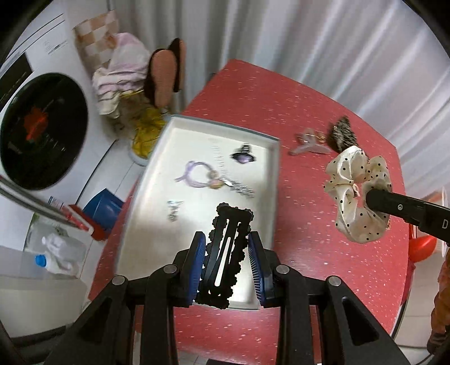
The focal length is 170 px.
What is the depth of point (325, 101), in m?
0.450
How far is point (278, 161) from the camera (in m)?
0.291
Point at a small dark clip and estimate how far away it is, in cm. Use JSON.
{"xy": [243, 156], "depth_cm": 29.4}
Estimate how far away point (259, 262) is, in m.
0.088
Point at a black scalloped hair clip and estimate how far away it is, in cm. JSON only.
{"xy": [226, 252], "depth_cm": 11.4}
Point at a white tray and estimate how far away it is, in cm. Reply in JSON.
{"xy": [269, 196], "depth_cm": 28.0}
